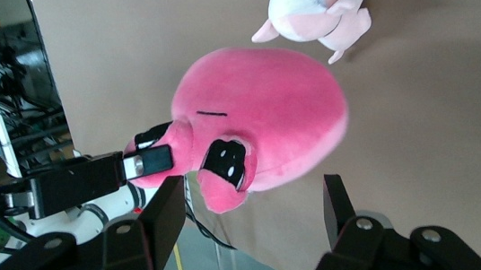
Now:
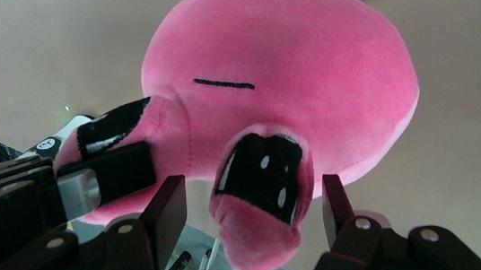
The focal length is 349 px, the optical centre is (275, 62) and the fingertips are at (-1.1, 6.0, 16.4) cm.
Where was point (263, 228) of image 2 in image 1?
[218, 185]
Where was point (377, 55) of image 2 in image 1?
[304, 93]
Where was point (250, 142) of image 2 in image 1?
[217, 143]
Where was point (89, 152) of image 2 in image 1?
[139, 148]
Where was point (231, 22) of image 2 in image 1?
[218, 77]
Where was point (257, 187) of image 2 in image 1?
[217, 165]
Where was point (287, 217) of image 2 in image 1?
[234, 182]
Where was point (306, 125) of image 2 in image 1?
[255, 136]
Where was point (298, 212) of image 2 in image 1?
[244, 181]
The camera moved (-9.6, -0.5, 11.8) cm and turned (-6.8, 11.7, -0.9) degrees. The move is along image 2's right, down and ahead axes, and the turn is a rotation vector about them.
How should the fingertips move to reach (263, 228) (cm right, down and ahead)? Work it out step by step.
In image 1: (218, 185)
Lens distortion: small
Corrected for the turn = (218, 185) rotated by (6.8, -11.7, 0.9) degrees = (143, 144)
Shift in x = 143 - 263 = -120 px
Pixels from centre = 143 - 275 = -132 px
Depth = (focal length · move right - pixels from centre · move ahead) / shift = (349 · (-9.6) - (-132) · 11.8) / (-120) = (-3350.4 - (-1557.6)) / (-120) = -1792.8 / (-120) = 14.9 cm
Right of the camera = (x - centre x) · depth / focal length = (263 - 275) · 14.9 / 349 = -0.5 cm
Down from the camera = (y - centre y) · depth / focal length = (228 - 62) · 14.9 / 349 = 7.1 cm
From the fingertips = (right, down, depth) - fingertips = (-0.5, 7.1, 14.9) - (-1.1, 6.0, 16.4) = (0.6, 1.1, -1.5) cm
Is that point where the fingertips would close? maybe
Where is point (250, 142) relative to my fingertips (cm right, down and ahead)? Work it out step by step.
In image 1: (217, 143)
Lens distortion: small
Corrected for the turn = (217, 143) rotated by (6.8, -11.7, 0.9) degrees = (141, 102)
Shift in x = 141 - 250 = -109 px
Pixels from centre = 141 - 275 = -134 px
Depth = (focal length · move right - pixels from centre · move ahead) / shift = (349 · (-9.6) - (-134) · 11.8) / (-109) = (-3350.4 - (-1581.2)) / (-109) = -1769.2 / (-109) = 16.2 cm
Right of the camera = (x - centre x) · depth / focal length = (250 - 275) · 16.2 / 349 = -1.2 cm
Down from the camera = (y - centre y) · depth / focal length = (142 - 62) · 16.2 / 349 = 3.7 cm
From the fingertips = (right, down, depth) - fingertips = (-1.2, 3.7, 16.2) - (-1.1, 6.0, 16.4) = (-0.1, -2.3, -0.2) cm
Is that point where the fingertips would close? no
